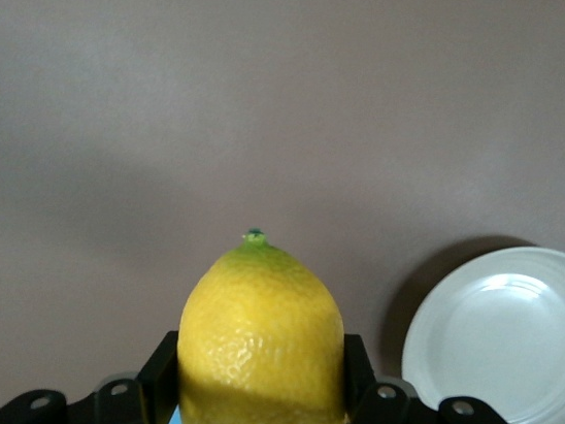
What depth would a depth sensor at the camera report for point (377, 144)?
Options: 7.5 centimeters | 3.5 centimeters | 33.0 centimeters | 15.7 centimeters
33.0 centimeters
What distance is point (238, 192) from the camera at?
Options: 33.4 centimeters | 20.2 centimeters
33.4 centimeters
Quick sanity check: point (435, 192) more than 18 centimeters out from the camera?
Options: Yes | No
Yes
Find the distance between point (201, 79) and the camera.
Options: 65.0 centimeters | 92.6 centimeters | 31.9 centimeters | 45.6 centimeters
31.9 centimeters
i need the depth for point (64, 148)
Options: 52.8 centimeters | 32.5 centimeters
32.5 centimeters
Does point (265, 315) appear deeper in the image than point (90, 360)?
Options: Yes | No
No
